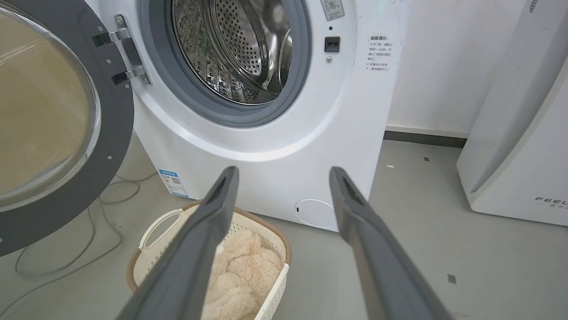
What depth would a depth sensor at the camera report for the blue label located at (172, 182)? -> Somewhere near 71.5 cm.
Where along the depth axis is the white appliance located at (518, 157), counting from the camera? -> The camera is 49.9 cm from the white appliance located at (518, 157).
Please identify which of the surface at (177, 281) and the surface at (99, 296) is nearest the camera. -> The surface at (177, 281) is nearer the lens.
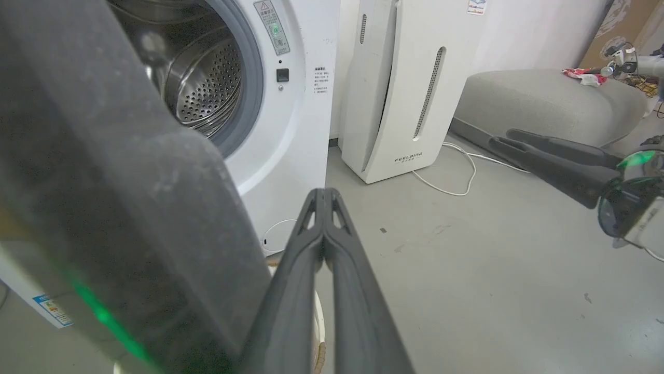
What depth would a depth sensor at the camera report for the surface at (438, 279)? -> Somewhere near 68.9 cm.
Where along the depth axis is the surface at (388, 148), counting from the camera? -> The camera is 91.6 cm from the surface at (388, 148).
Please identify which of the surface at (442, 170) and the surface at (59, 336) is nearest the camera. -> The surface at (59, 336) is nearer the lens.
